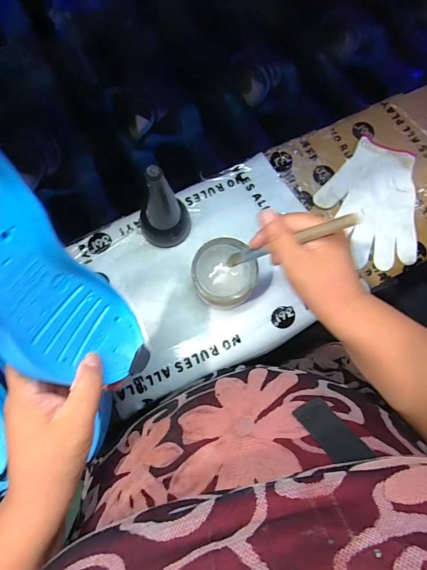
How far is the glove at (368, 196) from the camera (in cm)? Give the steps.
Endpoints: (362, 136), (362, 269)
Real size ≈ 19.1 cm
Size in pixels = 269 − 136 = 133 px
Focal length ≈ 340 px
Depth = focal length × real size ÷ size in pixels = 340 × 19.1 ÷ 133 = 48.8 cm
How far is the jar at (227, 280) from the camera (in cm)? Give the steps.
Endpoints: (224, 237), (224, 309)
Real size ≈ 9.2 cm
Size in pixels = 309 − 237 = 72 px
Depth = focal length × real size ÷ size in pixels = 340 × 9.2 ÷ 72 = 43.4 cm
